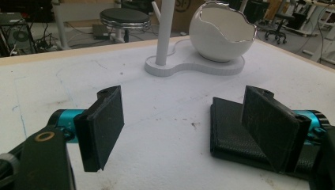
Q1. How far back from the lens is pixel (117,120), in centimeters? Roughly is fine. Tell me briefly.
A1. Pixel (117,120) appears at a camera distance of 10 cm.

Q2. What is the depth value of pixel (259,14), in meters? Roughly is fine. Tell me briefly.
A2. The camera is separated from pixel (259,14) by 3.02 m.

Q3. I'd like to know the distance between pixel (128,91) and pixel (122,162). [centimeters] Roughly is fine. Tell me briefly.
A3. Measured in 3D, the distance from pixel (128,91) to pixel (122,162) is 12 cm.

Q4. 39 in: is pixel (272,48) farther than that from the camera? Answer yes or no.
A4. no

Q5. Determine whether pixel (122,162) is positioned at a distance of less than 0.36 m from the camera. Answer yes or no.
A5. yes

